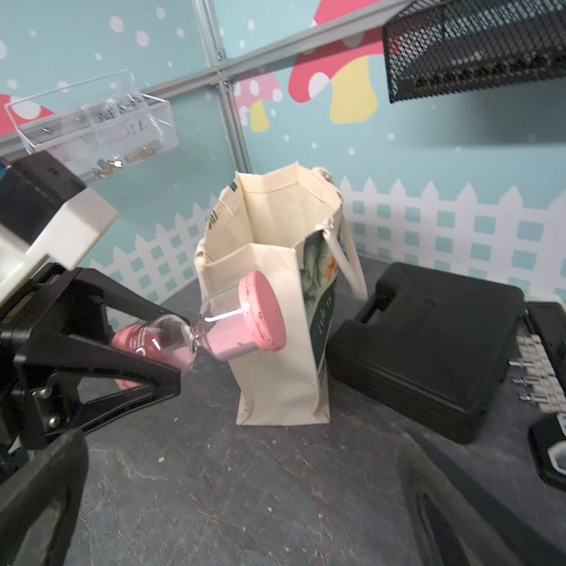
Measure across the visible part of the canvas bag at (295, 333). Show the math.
Real size ≈ 36.9 cm
Edges: (253, 174), (319, 422)
Apparent size = √((319 - 253)² + (422 - 174)²) = 257 px
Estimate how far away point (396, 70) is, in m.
0.373
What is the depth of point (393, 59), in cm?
36.9
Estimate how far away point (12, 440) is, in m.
0.160
